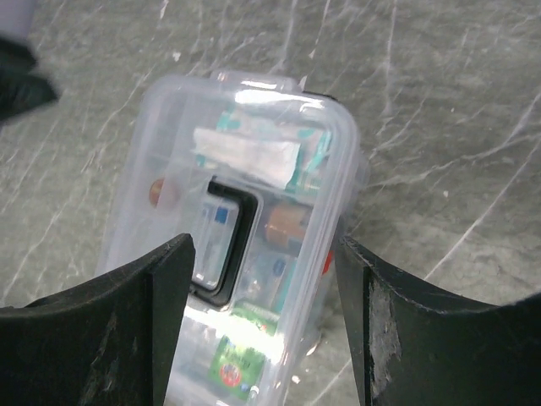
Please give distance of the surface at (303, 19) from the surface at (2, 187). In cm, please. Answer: approx 53.5 cm
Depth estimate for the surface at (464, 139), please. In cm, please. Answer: I'd estimate 28.9 cm.
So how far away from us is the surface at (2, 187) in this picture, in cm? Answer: 53.4 cm from the camera.
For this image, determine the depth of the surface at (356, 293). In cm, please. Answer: Close to 10.8 cm.
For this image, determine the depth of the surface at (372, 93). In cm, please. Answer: I'd estimate 32.3 cm.
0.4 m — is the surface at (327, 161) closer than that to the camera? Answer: Yes.
